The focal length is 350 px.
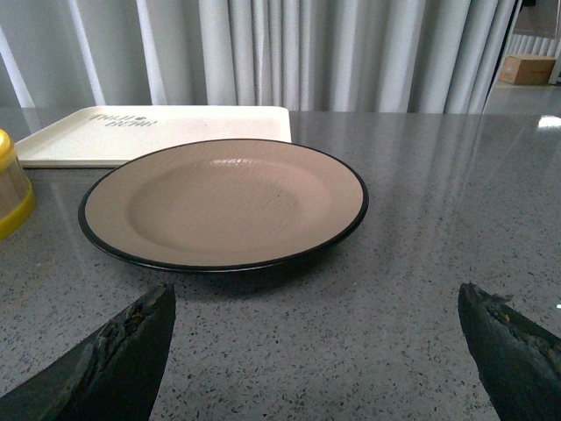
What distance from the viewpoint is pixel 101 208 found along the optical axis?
0.26m

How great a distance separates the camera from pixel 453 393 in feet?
0.60

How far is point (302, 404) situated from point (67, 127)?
0.59 m

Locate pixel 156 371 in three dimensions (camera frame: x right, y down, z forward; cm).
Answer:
(-3.2, 4.0, 8.8)

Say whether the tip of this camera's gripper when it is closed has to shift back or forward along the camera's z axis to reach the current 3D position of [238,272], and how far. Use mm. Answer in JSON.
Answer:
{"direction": "forward", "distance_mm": 98}

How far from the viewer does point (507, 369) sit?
8.0 centimetres

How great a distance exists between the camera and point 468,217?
34.1cm

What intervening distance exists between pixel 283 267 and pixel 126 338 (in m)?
0.20

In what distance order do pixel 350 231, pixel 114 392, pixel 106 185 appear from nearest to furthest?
pixel 114 392
pixel 350 231
pixel 106 185

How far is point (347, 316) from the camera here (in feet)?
0.76

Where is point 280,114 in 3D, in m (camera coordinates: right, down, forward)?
(0.000, -0.181, 0.629)

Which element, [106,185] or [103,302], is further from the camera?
[106,185]

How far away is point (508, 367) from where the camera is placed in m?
0.08

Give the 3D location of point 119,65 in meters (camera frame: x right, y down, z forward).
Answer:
(-0.315, -0.292, 0.677)

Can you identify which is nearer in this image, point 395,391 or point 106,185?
point 395,391

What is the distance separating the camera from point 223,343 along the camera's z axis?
21.1cm

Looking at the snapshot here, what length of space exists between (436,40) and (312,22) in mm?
232

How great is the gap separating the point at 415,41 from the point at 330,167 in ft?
1.45

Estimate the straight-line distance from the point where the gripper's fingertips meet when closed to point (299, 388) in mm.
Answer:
111

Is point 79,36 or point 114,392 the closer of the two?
point 114,392

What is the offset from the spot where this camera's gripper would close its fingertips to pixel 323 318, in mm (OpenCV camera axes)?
(20, 46, 128)

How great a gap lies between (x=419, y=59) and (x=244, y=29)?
335 millimetres

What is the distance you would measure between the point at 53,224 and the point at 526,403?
369 mm

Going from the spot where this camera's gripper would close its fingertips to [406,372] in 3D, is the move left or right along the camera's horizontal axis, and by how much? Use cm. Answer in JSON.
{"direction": "right", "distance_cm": 6.3}

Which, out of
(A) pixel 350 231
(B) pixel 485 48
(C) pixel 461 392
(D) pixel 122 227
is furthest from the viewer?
(B) pixel 485 48

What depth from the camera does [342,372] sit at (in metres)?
0.19

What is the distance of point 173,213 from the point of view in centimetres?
30.6
